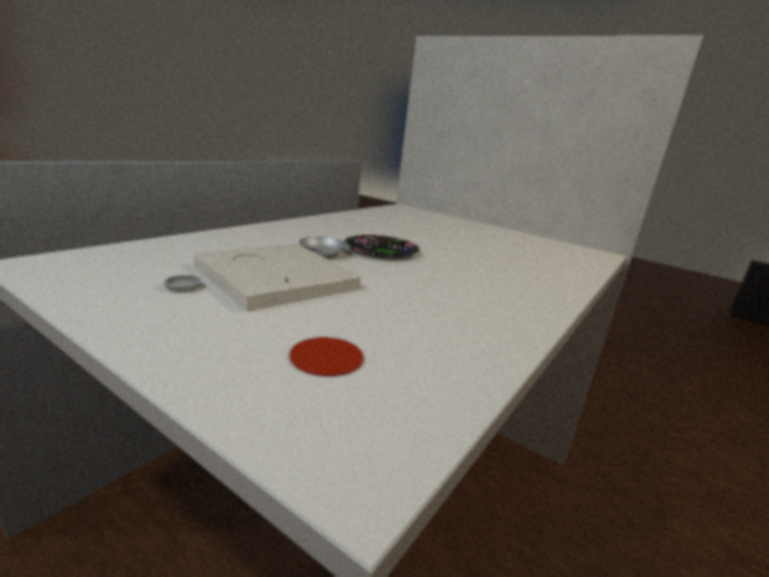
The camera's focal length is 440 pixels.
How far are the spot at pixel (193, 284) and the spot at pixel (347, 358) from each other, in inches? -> 11
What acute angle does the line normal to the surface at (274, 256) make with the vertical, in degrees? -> 0
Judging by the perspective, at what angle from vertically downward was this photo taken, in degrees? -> 69
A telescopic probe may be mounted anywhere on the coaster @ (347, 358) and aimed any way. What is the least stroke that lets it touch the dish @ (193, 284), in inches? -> 9
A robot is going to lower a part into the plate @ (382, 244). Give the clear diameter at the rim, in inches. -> 6
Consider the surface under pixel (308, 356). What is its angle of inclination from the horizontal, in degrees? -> 0
